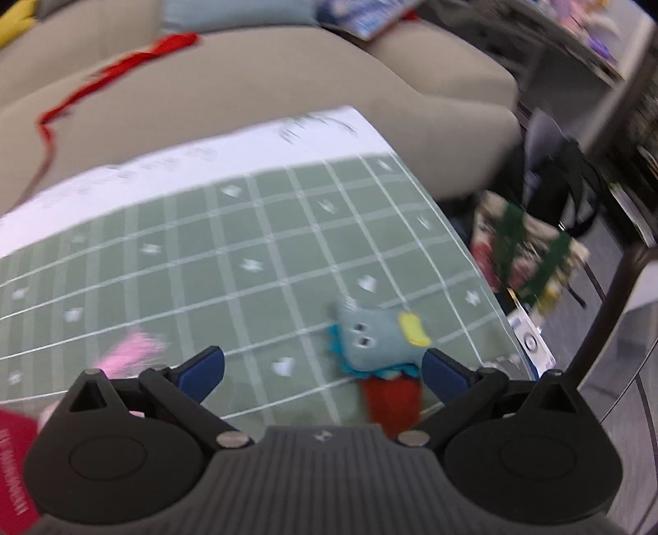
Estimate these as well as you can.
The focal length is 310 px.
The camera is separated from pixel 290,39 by 57 cm.
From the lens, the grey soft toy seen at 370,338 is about 21 cm away.
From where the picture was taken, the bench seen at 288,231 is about 29 cm away.
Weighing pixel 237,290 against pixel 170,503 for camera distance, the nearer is pixel 170,503.
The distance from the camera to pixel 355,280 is 27 cm.
